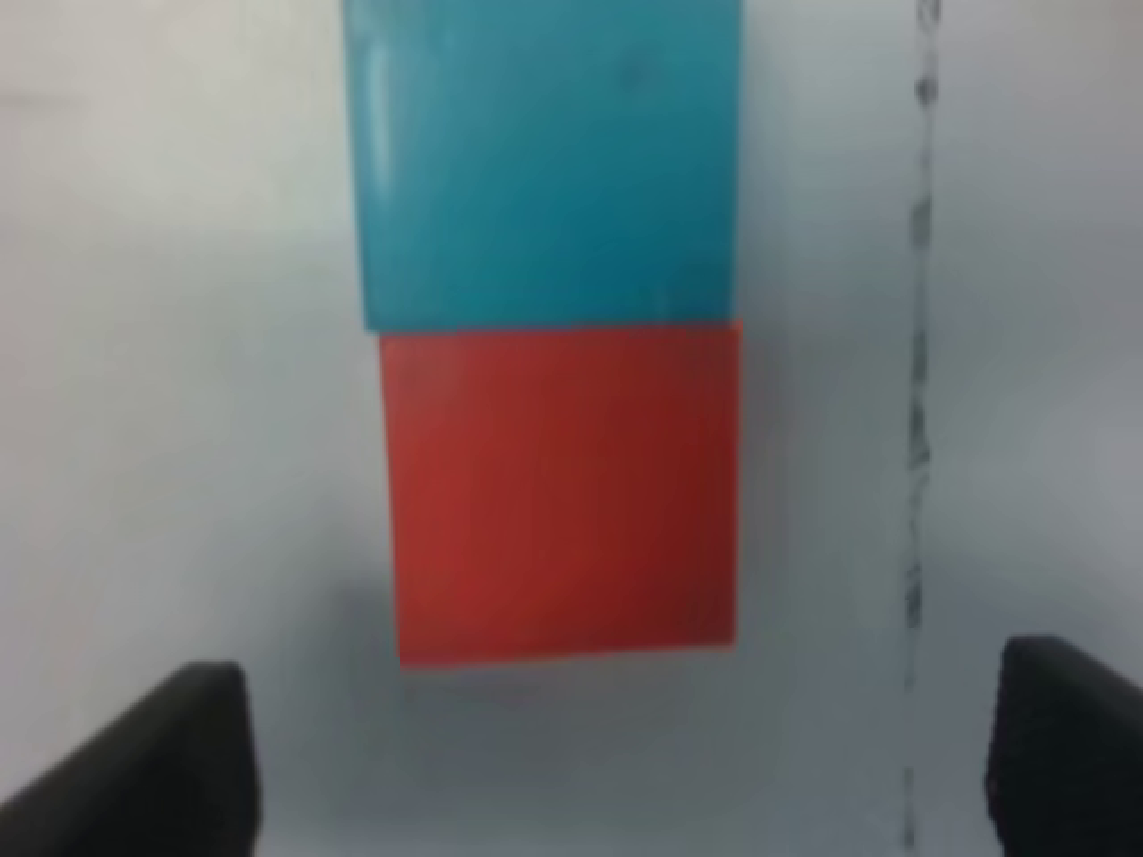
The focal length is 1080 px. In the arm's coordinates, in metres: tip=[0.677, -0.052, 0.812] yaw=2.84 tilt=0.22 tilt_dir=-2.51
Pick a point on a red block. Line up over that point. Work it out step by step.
Red block: pixel (613, 504)
Spot straight below the gripper: (580, 659)
Gap right in the image ≈ 0.004 m
Gap up in the image ≈ 0.019 m
Image right, in the arm's axes = (cos(yaw), sin(yaw)) = (cos(2.84), sin(2.84)) = (-0.955, 0.297)
Image up, in the arm's axes = (-sin(yaw), cos(yaw)) = (-0.297, -0.955)
Move = gap right × image right + gap up × image up = 0.004 × (-0.955, 0.297) + 0.019 × (-0.297, -0.955) = (-0.009, -0.017) m
New position = tip + move = (0.677, -0.052) + (-0.009, -0.017) = (0.668, -0.069) m
Length of the move = √((-0.009)² + (-0.017)²) = 0.019 m
Lined up before the move (within 0.02 m)? 0.019 < 0.02, so yes
